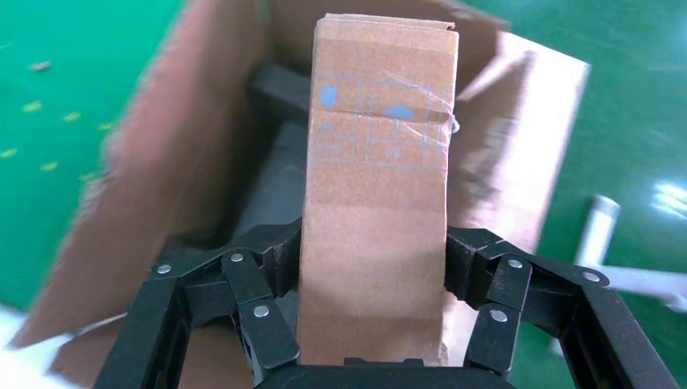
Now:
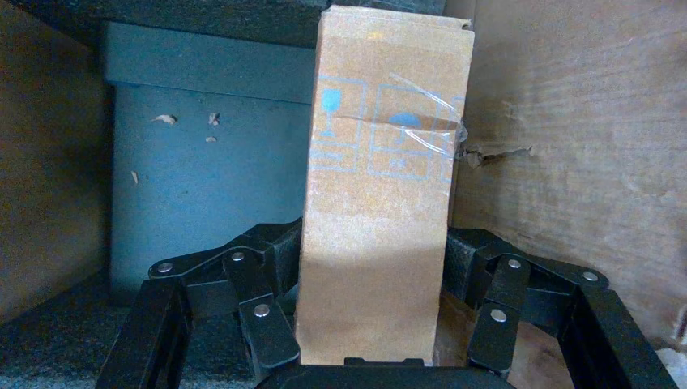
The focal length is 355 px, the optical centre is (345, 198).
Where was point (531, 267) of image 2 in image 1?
on the gripper
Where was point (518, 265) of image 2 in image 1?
on the gripper
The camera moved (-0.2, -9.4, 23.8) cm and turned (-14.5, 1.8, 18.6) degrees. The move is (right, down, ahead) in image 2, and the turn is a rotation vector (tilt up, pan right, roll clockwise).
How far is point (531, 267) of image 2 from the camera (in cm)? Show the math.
Same point in image 1: it moves with the camera, so can't triangulate
Estimated depth ≈ 11.0 cm
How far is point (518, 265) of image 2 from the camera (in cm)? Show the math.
Same point in image 1: it moves with the camera, so can't triangulate
Estimated depth ≈ 10.7 cm
